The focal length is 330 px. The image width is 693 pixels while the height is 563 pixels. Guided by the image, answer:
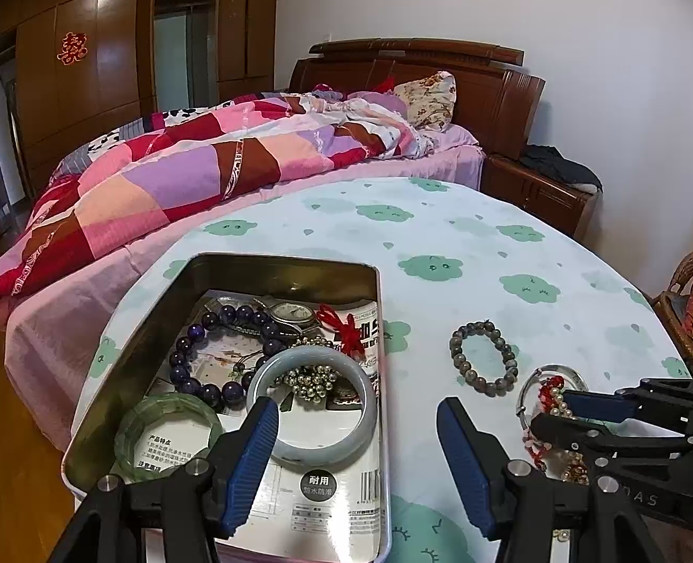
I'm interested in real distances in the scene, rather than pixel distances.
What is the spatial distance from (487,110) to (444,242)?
143.3cm

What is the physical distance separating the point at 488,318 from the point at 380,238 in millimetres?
150

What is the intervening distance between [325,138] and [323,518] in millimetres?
1104

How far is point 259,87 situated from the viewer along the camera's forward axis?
286.3 centimetres

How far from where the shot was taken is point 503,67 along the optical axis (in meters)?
1.309

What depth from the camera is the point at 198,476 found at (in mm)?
66

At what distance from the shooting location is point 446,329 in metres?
0.246

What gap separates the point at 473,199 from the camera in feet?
1.476

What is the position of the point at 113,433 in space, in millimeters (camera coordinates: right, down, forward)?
(-130, 78, 129)

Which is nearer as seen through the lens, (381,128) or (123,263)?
(123,263)

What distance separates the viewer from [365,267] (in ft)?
0.771

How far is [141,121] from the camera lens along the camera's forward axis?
1.472 m

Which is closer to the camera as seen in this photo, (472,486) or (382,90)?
(472,486)

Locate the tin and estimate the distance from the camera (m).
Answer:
[300,267], 0.243 m

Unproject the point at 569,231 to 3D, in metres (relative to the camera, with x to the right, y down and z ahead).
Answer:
(0.954, -0.246, 1.153)

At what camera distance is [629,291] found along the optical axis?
0.942 feet

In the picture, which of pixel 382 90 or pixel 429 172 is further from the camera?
pixel 382 90

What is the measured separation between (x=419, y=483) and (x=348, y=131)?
1.182m
